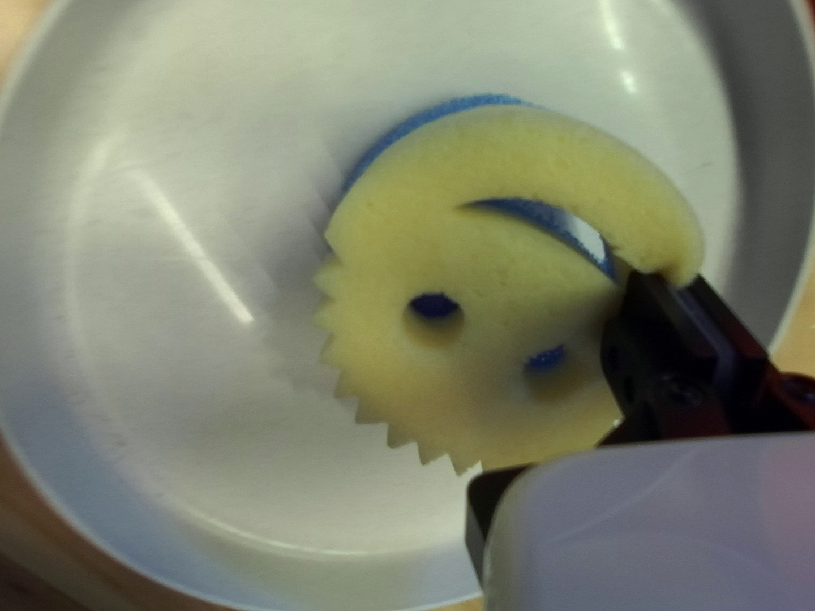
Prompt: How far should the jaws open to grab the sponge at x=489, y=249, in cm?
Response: 7.4 centimetres

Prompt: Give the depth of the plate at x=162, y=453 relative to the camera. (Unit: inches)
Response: 7.7 inches

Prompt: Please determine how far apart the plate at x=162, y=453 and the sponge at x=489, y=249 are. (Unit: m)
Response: 0.127 metres

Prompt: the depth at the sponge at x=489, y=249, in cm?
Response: 14.2 centimetres

